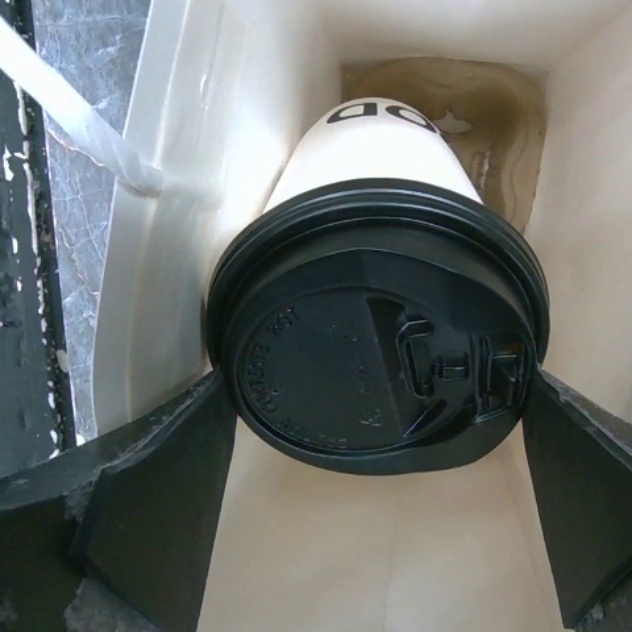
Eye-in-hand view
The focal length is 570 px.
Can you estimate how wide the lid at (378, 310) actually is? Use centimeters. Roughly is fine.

Looks like 8 cm.

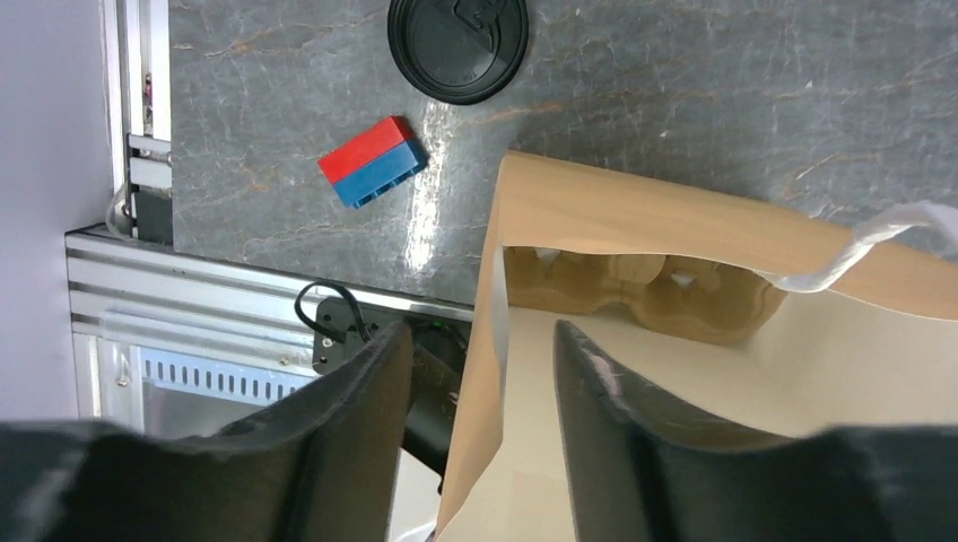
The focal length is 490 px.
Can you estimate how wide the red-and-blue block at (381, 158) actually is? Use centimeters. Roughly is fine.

Looks like 4 cm.

